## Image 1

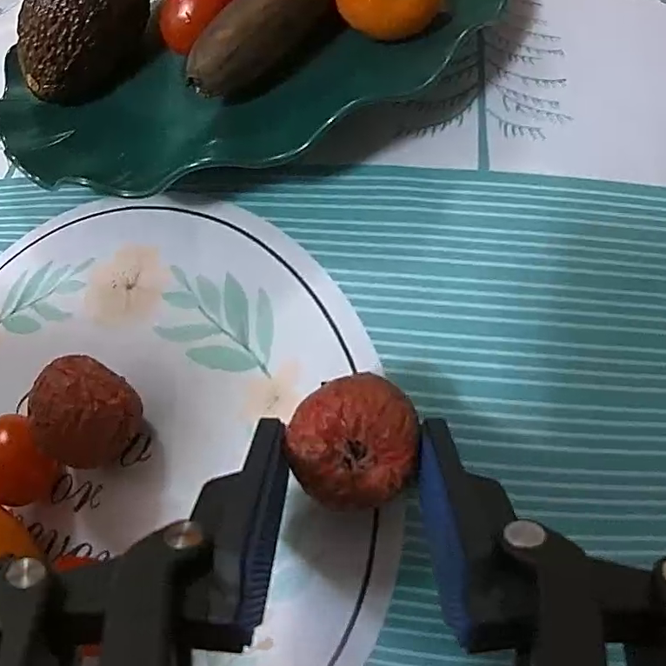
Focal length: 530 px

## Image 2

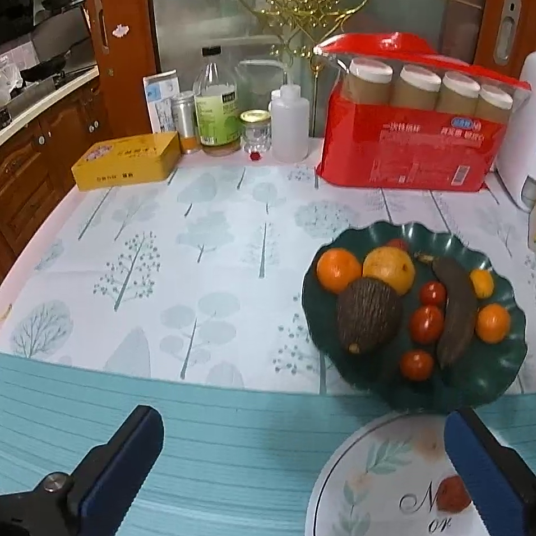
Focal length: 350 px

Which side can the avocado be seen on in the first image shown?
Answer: left
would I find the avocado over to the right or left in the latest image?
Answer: right
